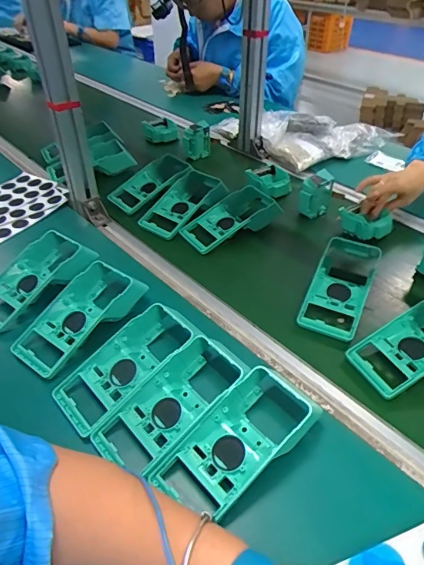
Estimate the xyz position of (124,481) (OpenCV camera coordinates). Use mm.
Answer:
(-65, 149, 317)

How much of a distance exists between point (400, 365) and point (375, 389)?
0.165 feet

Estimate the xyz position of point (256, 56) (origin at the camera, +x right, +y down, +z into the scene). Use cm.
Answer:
(9.4, -48.1, 90.0)

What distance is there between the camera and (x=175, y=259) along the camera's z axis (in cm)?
80.9

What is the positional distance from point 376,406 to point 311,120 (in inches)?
30.09

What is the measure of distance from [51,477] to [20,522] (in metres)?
0.03

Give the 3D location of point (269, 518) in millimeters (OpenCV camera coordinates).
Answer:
(58, 238, 427)

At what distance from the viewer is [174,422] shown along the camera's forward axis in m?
0.47

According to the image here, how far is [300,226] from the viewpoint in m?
0.82

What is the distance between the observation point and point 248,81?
93.3 centimetres

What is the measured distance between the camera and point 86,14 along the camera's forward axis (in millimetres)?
2072

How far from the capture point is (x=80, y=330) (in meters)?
0.58

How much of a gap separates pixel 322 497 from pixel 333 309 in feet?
0.84

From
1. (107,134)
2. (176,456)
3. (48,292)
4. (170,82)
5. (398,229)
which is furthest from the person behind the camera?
(170,82)

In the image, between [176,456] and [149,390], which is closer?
[176,456]

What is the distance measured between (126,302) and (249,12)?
662 millimetres

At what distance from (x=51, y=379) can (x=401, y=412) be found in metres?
0.44

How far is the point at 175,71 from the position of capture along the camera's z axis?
1.44m

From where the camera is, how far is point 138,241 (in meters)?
0.80

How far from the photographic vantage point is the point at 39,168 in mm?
1014

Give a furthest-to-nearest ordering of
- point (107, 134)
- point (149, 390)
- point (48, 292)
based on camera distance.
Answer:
point (107, 134)
point (48, 292)
point (149, 390)

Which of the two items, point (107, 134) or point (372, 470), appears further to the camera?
point (107, 134)

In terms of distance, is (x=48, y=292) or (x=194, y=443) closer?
(x=194, y=443)
